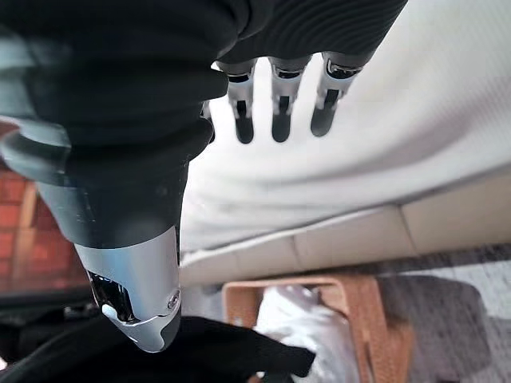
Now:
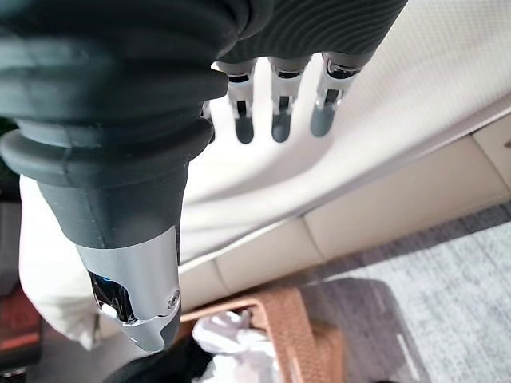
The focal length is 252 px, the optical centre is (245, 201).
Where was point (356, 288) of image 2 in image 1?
[437, 287]
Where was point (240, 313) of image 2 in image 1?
[311, 290]
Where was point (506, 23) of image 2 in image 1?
out of view
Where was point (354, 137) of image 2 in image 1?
[492, 129]
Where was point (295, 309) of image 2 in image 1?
[370, 296]
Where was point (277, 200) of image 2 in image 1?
[381, 187]
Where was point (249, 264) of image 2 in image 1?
[331, 246]
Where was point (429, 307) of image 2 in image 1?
out of view
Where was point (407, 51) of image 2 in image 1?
out of view
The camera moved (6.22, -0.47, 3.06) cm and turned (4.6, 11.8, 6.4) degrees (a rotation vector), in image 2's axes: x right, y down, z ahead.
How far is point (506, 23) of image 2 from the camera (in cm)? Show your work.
Match in image 1: out of view, so can't triangulate
Depth ≈ 17.6 cm
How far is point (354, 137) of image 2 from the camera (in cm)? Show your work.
Match in image 1: (492, 129)
Lens distortion: small
With the camera's turn undone = (492, 129) rotated by (-4.6, -11.8, -6.4) degrees = (396, 140)
Parallax in x = 396 − 354 = 42 px
Pixels from centre = 396 − 245 = 151 px
Depth = (focal length × move right − pixels from centre × move ahead) ÷ parallax = (252 × 6.22 − 151 × 3.06) ÷ 42 = (1567.44 − 462.06) ÷ 42 = 1105.38 ÷ 42 = 26.3 cm
